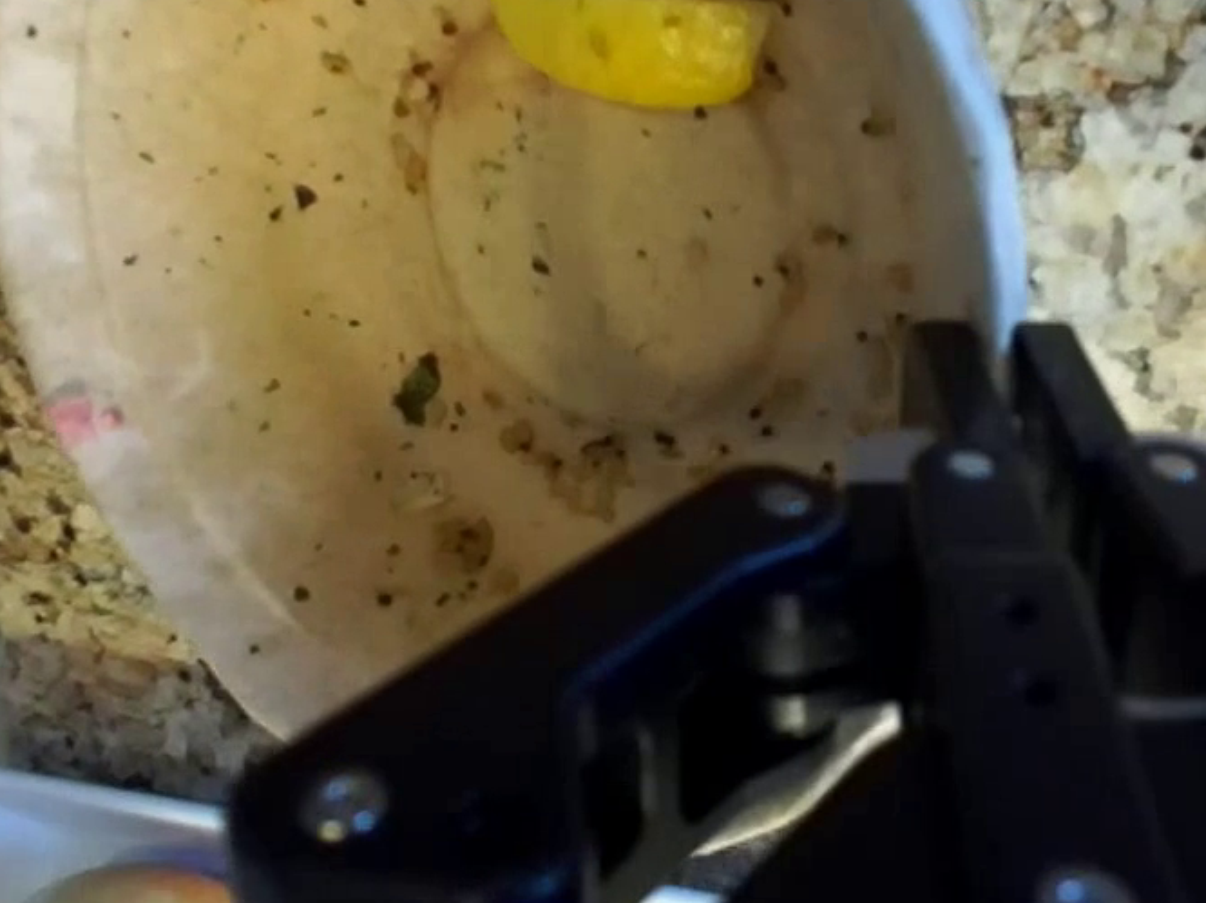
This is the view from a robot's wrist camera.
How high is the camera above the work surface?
around 0.260 m

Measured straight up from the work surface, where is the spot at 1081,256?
around 0.000 m

